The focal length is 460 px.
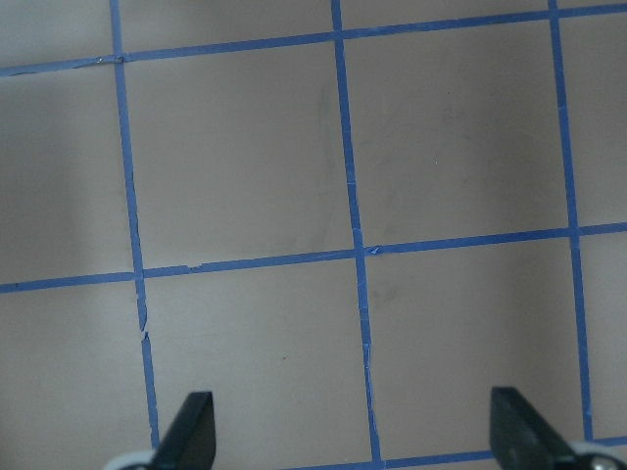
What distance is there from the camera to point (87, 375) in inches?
19.73

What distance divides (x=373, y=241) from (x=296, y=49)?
22.4 cm

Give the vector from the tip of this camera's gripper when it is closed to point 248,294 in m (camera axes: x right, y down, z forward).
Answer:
(-0.085, 0.005, 0.338)

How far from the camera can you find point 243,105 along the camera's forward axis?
1.614 feet

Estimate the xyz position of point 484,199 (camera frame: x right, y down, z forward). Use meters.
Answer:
(0.184, -0.041, 0.493)

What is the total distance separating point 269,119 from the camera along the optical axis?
0.492 m

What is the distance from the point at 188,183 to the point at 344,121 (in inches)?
7.16

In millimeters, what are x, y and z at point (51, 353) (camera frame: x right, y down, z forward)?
(-291, 130, 501)

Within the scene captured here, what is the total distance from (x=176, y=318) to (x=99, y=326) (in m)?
0.086

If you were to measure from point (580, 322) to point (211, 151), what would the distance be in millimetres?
444

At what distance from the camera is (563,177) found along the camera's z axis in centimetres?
49.2

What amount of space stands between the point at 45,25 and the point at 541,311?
0.623m

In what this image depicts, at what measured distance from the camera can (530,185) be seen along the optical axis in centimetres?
49.2

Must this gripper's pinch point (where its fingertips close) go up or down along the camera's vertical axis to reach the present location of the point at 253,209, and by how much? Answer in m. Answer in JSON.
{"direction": "up", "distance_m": 0.088}

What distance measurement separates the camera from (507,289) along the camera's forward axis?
496 mm

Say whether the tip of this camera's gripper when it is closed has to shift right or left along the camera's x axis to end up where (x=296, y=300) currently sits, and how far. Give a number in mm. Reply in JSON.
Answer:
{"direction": "left", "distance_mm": 32}

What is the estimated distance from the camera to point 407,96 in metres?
0.490

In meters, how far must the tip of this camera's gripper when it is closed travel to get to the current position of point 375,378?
0.357

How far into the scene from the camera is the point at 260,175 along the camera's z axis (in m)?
0.494

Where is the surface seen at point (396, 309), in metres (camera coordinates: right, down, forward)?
(0.089, 0.080, 0.497)

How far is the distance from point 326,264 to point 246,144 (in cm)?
15.7

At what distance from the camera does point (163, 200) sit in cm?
49.5
